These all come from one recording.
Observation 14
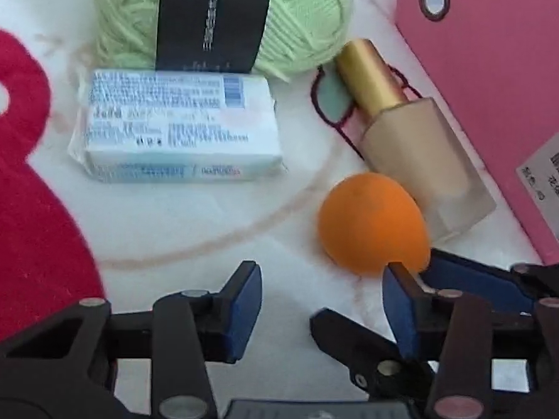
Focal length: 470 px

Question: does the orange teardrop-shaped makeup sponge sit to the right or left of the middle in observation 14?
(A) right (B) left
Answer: A

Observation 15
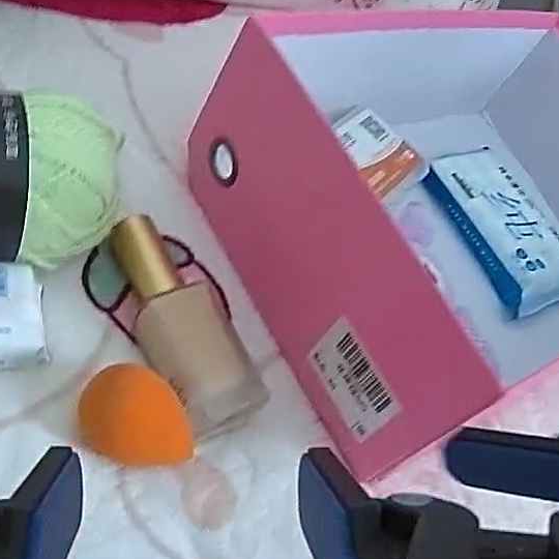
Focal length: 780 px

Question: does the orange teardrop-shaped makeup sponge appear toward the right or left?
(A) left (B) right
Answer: A

